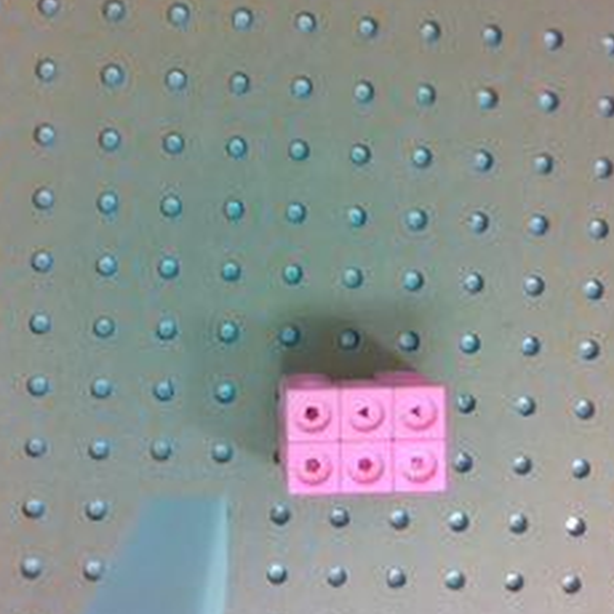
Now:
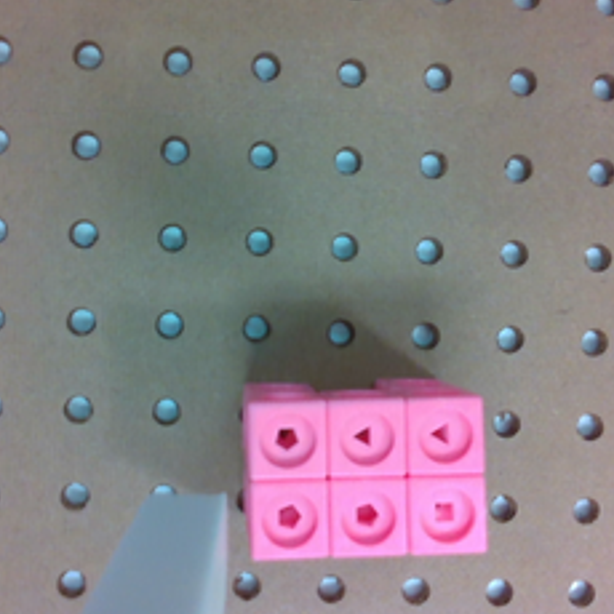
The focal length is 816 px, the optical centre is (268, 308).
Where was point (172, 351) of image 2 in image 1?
[229, 350]
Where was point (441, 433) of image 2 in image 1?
[417, 411]
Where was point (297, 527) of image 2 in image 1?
[318, 472]
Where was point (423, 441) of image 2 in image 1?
[403, 416]
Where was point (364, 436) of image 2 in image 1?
[364, 412]
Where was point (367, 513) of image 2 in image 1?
[365, 463]
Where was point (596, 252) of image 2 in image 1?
[534, 281]
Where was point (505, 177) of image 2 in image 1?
[469, 228]
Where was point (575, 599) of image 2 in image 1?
[514, 528]
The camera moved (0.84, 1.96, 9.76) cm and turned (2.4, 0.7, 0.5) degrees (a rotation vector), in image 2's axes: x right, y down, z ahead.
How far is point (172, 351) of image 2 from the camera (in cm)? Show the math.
Match in image 1: (229, 350)
Lens distortion: small
With the camera's turn undone = (229, 350) rotated by (-2.4, -0.7, -0.5) degrees = (219, 385)
Shift in x = 219 - 172 = 47 px
Pixels from centre = 219 - 268 = -49 px
Depth = (focal length * move right - pixels from centre * move ahead) / shift = (816 * 0.84 - (-49) * 9.76) / 47 = (685.44 - (-478.24)) / 47 = 1163.68 / 47 = 24.8 cm
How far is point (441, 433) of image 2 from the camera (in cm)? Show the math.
Match in image 1: (417, 411)
Lens distortion: small
With the camera's turn undone = (417, 411) rotated by (-2.4, -0.7, -0.5) degrees = (409, 444)
Shift in x = 409 - 441 = -32 px
Pixels from centre = 409 - 268 = 141 px
Depth = (focal length * move right - pixels from centre * move ahead) / shift = (816 * 0.84 - 141 * 9.76) / (-32) = (685.44 - 1376.16) / (-32) = -690.72 / (-32) = 21.6 cm
